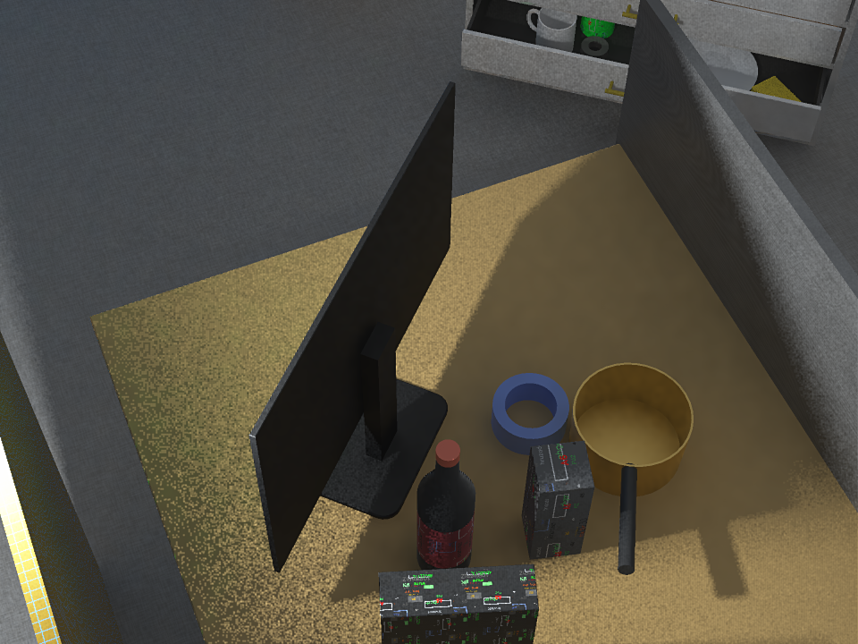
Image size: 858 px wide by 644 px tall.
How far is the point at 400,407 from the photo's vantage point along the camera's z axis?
2.192 m

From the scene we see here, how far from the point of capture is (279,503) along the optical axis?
5.915 feet

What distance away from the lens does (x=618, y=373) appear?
7.063 ft

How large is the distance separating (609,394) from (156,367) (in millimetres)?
680

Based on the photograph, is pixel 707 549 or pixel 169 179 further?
pixel 169 179

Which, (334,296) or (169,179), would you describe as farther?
(169,179)

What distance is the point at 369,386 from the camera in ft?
6.502

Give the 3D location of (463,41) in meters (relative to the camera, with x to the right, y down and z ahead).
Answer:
(0.080, -0.653, 3.457)

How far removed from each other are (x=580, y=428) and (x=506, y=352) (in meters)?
0.171

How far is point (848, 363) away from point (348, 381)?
0.674m

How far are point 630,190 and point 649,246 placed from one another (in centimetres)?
11.7

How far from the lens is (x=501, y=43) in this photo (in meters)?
3.426

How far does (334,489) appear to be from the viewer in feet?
6.937

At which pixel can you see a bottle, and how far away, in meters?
(445, 512), 1.888 meters

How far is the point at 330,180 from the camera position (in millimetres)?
3517

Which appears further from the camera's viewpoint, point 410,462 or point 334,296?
point 410,462

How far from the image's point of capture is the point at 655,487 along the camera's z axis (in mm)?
2117

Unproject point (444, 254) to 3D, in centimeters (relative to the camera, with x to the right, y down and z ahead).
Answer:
(2.3, -10.0, 219.5)
